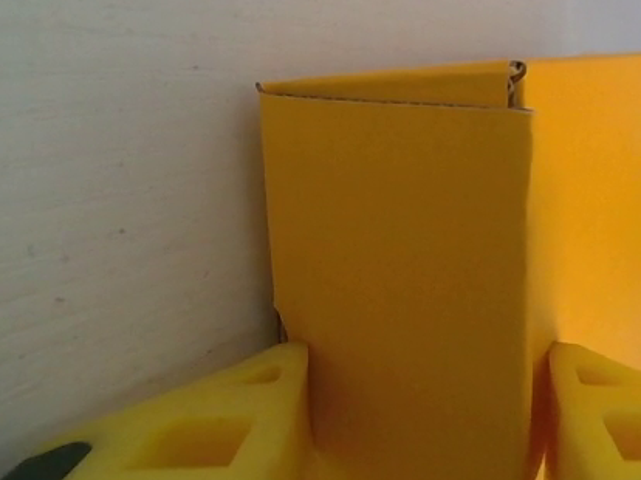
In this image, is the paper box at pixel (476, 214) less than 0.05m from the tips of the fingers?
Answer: Yep
